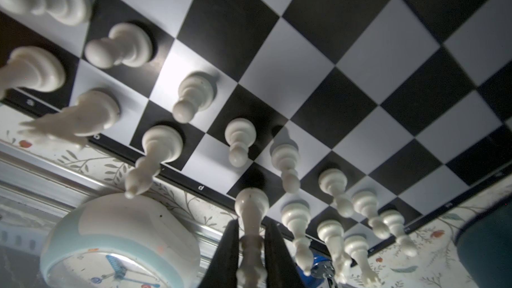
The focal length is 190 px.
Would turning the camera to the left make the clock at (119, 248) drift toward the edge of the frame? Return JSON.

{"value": "no"}

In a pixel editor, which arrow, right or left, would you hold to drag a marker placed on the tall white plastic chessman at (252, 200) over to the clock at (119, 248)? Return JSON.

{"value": "left"}

